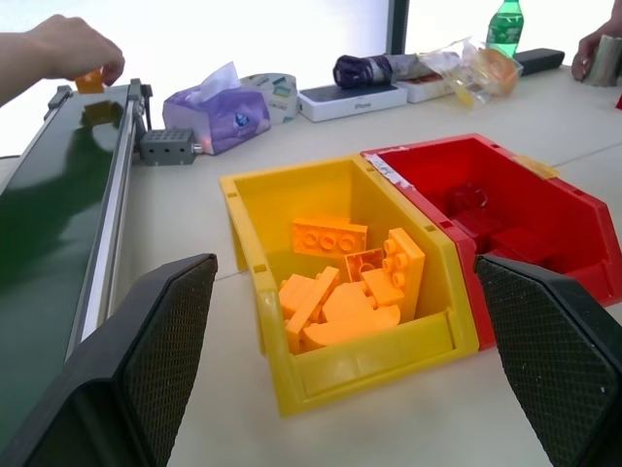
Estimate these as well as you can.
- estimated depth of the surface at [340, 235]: 31.1 cm
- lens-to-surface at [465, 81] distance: 62.3 cm
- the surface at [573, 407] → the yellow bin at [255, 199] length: 26.2 cm
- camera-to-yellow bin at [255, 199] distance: 30.5 cm
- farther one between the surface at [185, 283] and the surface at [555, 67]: the surface at [555, 67]
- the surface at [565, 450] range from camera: 6.8 cm
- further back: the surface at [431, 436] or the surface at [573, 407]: the surface at [431, 436]
